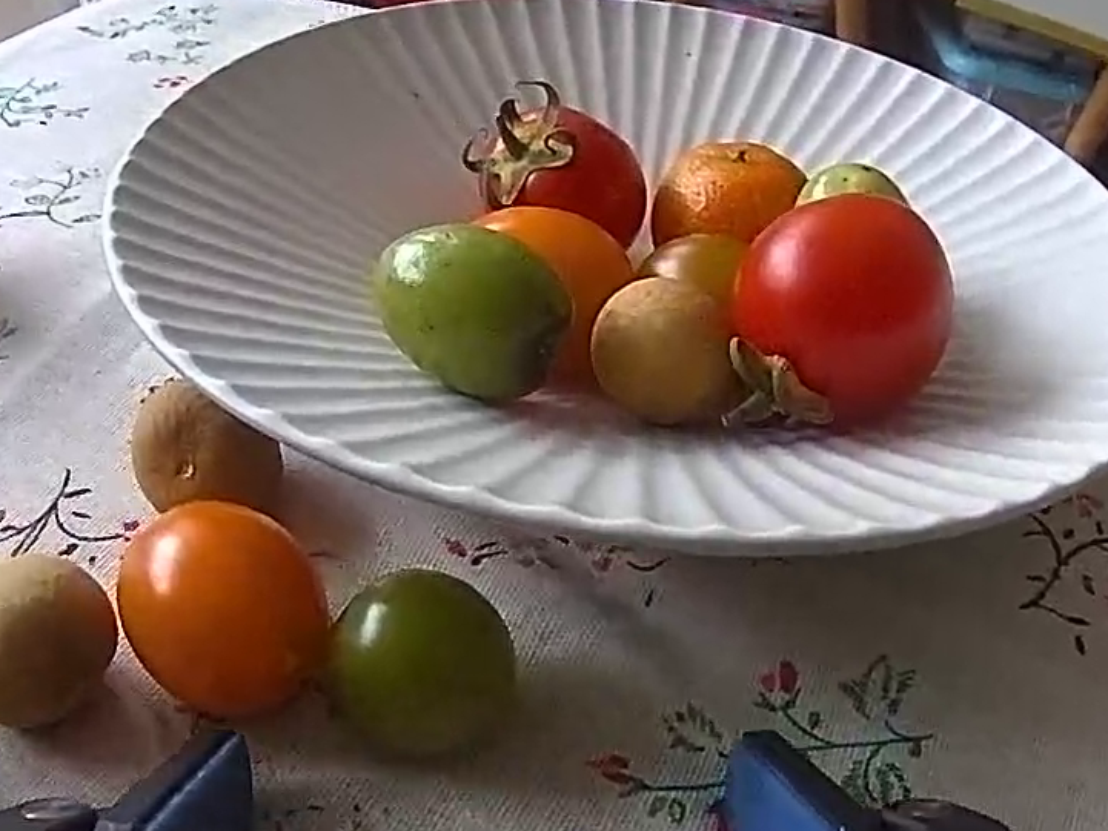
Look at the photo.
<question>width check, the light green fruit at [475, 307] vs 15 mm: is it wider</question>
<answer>Yes</answer>
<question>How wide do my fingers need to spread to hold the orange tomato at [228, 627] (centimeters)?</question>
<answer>To grasp the orange tomato at [228, 627], the gripper must open about 2.9 cm.</answer>
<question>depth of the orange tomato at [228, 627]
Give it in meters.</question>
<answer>In this image, the depth of the orange tomato at [228, 627] is roughly 0.155 m.</answer>
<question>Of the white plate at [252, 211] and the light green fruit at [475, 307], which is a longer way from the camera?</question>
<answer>Of the white plate at [252, 211] and the light green fruit at [475, 307], the one sitting further away is the white plate.</answer>
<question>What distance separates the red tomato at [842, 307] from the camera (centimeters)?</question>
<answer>In camera coordinates, the red tomato at [842, 307] has a depth of 17.5 cm.</answer>
